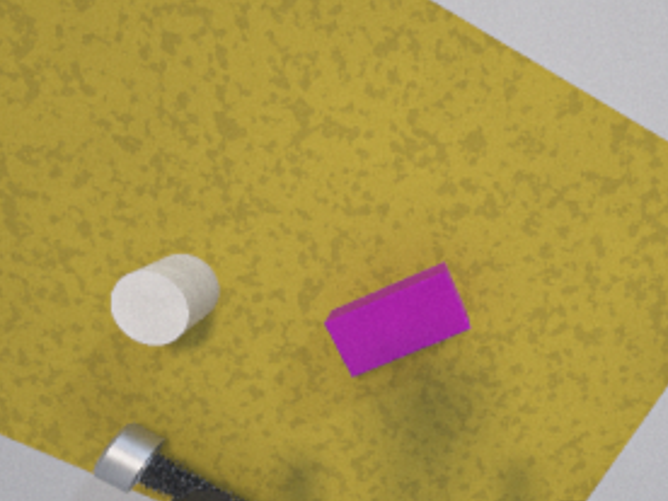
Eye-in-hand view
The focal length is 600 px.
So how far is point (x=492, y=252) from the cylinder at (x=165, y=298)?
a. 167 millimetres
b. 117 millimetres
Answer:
b
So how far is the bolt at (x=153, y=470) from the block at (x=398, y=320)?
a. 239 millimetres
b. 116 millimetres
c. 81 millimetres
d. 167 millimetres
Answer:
b
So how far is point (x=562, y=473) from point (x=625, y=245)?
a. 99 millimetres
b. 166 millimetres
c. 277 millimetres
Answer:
a
